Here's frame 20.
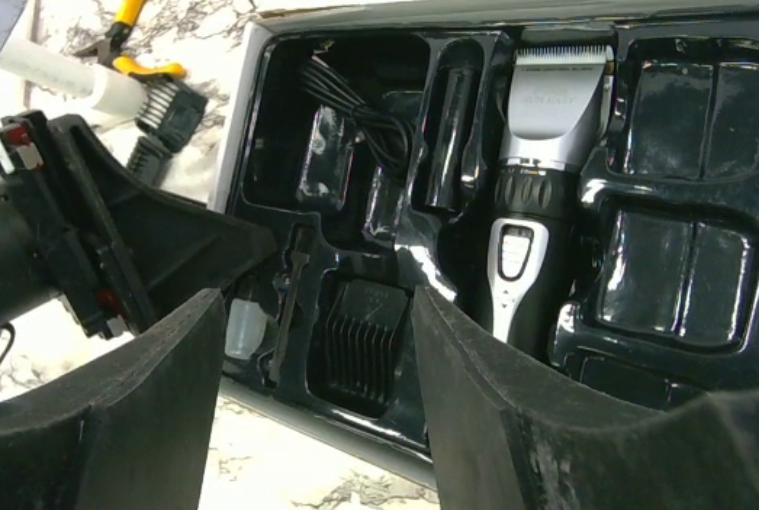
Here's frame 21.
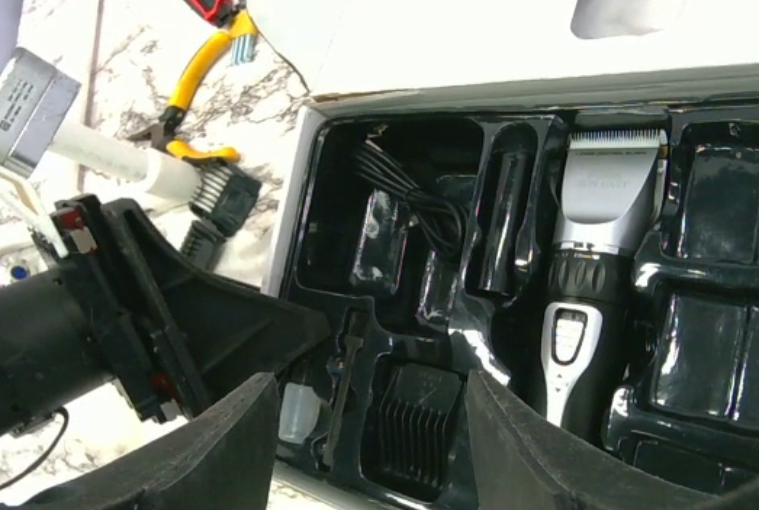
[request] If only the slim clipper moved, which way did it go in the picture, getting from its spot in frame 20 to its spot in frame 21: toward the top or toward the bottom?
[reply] toward the bottom
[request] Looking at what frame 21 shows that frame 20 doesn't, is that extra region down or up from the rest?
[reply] up
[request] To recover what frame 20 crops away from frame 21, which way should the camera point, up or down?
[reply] up
